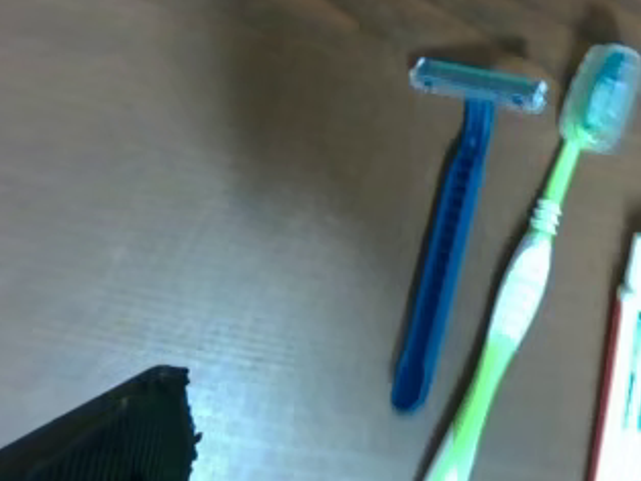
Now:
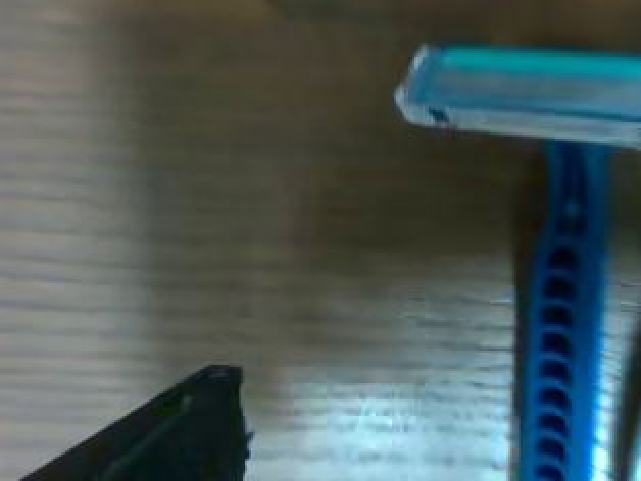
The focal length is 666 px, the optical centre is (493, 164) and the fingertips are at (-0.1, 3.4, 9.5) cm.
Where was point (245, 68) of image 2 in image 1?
[338, 49]
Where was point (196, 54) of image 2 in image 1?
[318, 37]
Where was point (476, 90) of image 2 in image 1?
[445, 75]
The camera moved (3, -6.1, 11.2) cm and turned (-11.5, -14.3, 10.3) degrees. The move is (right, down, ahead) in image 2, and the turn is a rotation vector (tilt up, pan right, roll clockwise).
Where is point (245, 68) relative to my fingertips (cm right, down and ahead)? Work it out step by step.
In image 1: (338, 49)
Lens distortion: small
With the camera's turn undone = (338, 49) rotated by (11.5, 14.3, -10.3) degrees = (472, -74)
Shift in x = 472 - 245 = 227 px
Pixels from centre = 472 - 493 = -21 px
Depth = (focal length * move right - pixels from centre * move ahead) / shift = (666 * 3 - (-21) * 11.2) / 227 = (1998 - (-235.2)) / 227 = 2233.2 / 227 = 9.8 cm
Right of the camera = (x - centre x) * depth / focal length = (245 - 493) * 9.8 / 666 = -3.6 cm
Down from the camera = (y - centre y) * depth / focal length = (68 - 164) * 9.8 / 666 = -1.4 cm
From the fingertips = (right, down, depth) - fingertips = (-3.6, -1.4, 9.8) - (-0.1, 3.4, 9.5) = (-3.5, -4.8, 0.3) cm
Would closing now pinch that exact spot? no
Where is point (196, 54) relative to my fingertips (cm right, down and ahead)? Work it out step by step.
In image 1: (318, 37)
Lens distortion: small
With the camera's turn undone = (318, 37) rotated by (11.5, 14.3, -10.3) degrees = (451, -81)
Shift in x = 451 - 196 = 255 px
Pixels from centre = 451 - 493 = -42 px
Depth = (focal length * move right - pixels from centre * move ahead) / shift = (666 * 3 - (-42) * 11.2) / 255 = (1998 - (-470.4)) / 255 = 2468.4 / 255 = 9.7 cm
Right of the camera = (x - centre x) * depth / focal length = (196 - 493) * 9.7 / 666 = -4.3 cm
Down from the camera = (y - centre y) * depth / focal length = (54 - 164) * 9.7 / 666 = -1.6 cm
From the fingertips = (right, down, depth) - fingertips = (-4.3, -1.6, 9.7) - (-0.1, 3.4, 9.5) = (-4.2, -5.0, 0.2) cm
Would closing now pinch that exact spot? no
